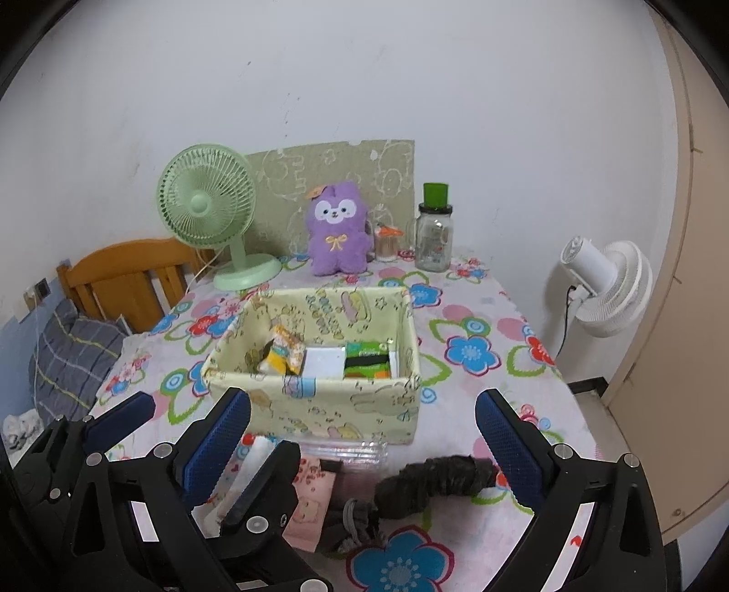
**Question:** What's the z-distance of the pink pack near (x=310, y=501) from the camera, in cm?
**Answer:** 17.3 centimetres

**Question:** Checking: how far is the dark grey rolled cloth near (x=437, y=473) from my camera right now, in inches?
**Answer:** 7.4 inches

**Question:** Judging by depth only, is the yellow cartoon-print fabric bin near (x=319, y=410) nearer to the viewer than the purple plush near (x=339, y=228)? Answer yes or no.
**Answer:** Yes

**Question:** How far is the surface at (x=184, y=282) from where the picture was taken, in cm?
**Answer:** 75.2 centimetres

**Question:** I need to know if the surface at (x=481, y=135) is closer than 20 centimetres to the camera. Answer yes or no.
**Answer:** No

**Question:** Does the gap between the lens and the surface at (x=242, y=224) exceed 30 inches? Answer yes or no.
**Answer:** No

